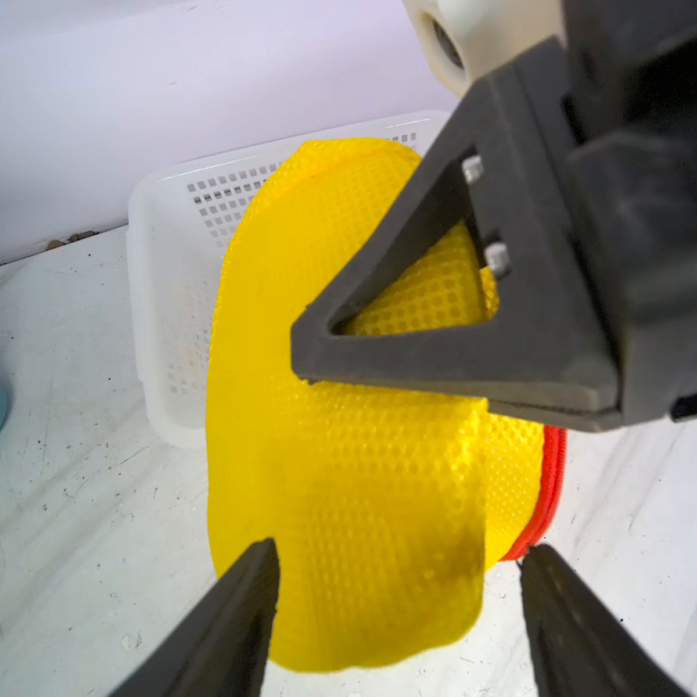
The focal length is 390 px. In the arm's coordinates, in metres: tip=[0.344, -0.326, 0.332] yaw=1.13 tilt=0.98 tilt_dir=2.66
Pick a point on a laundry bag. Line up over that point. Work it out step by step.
Laundry bag: at (369, 471)
Where the gripper would land: (405, 565)
Error right in the picture ≈ -0.010 m
Error up in the picture ≈ 0.021 m
Picture right, in the arm's axes = (cos(yaw), sin(yaw)) = (cos(1.13), sin(1.13)) = (0.427, 0.904)
Picture up, in the arm's axes = (-sin(yaw), cos(yaw)) = (-0.904, 0.427)
Move = error right · picture right + error up · picture up = -0.010 · (0.427, 0.904) + 0.021 · (-0.904, 0.427) = (-0.023, 0.000) m
New position = tip + move = (0.344, -0.326) + (-0.023, 0.000) = (0.321, -0.326) m
Distance to move = √((-0.023)² + 0.000²) = 0.023 m
Lined up already (within 0.02 m)? 0.023 ≥ 0.02, so no
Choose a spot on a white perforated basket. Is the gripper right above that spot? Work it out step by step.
White perforated basket: at (159, 241)
Where the gripper would land: (405, 565)
Error right in the picture ≈ -0.227 m
Error up in the picture ≈ 0.265 m
Picture right, in the arm's axes = (cos(yaw), sin(yaw)) = (cos(1.13), sin(1.13)) = (0.427, 0.904)
Picture up, in the arm's axes = (-sin(yaw), cos(yaw)) = (-0.904, 0.427)
Move = error right · picture right + error up · picture up = -0.227 · (0.427, 0.904) + 0.265 · (-0.904, 0.427) = (-0.336, -0.092) m
New position = tip + move = (0.344, -0.326) + (-0.336, -0.092) = (0.008, -0.418) m
Distance to move = √((-0.336)² + (-0.092)²) = 0.348 m
Lined up (within 0.02 m)? 0.348 ≥ 0.02, so no
